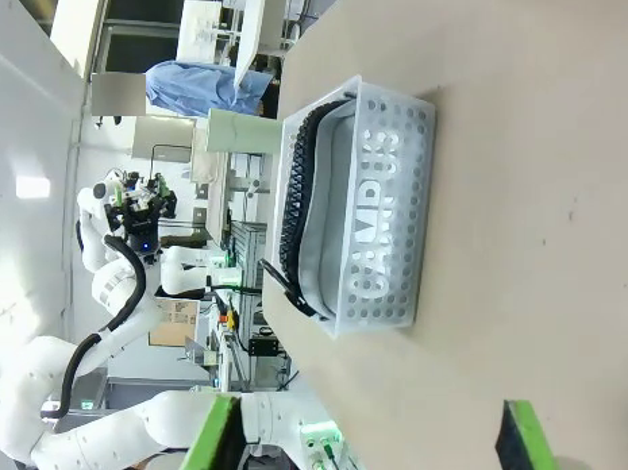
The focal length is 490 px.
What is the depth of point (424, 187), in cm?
40.7
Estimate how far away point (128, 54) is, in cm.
418.9
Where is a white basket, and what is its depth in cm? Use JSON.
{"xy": [397, 108], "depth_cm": 38.1}
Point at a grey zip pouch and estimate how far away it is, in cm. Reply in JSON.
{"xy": [324, 193], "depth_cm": 41.4}
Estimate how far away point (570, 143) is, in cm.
25.4
